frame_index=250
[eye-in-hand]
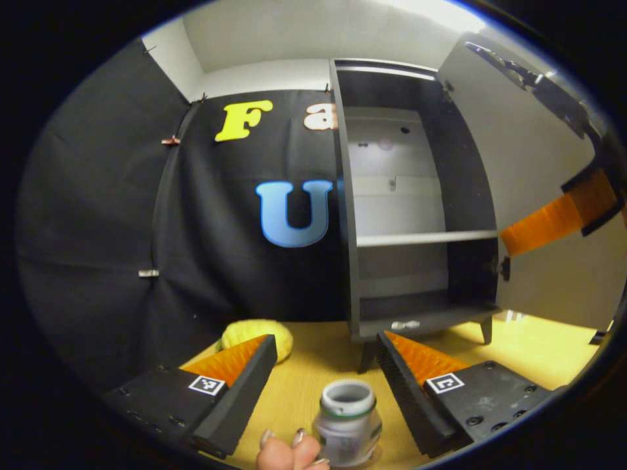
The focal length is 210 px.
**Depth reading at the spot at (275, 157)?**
Approximately 0.88 m

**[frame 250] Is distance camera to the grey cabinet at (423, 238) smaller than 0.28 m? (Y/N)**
N

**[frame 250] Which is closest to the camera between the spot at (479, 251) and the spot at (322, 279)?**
The spot at (479, 251)

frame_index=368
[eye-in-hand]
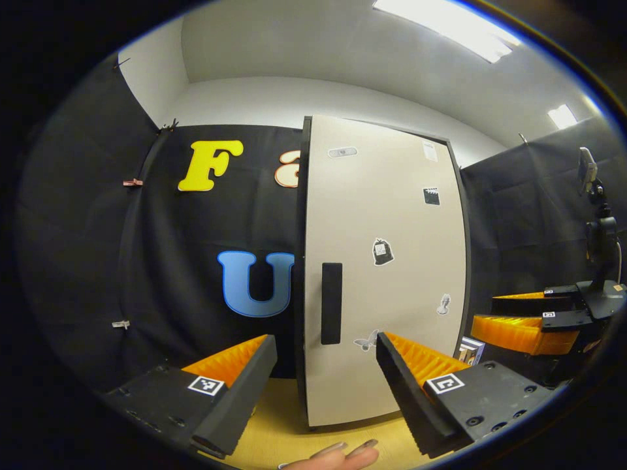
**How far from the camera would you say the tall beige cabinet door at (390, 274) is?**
Approximately 0.35 m

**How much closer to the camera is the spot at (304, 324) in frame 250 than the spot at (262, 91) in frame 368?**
0.32 m

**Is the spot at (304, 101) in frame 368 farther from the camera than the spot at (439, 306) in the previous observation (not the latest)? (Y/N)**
Y

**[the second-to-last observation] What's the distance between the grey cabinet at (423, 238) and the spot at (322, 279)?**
Approximately 0.53 m

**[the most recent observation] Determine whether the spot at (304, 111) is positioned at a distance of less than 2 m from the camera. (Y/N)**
Y

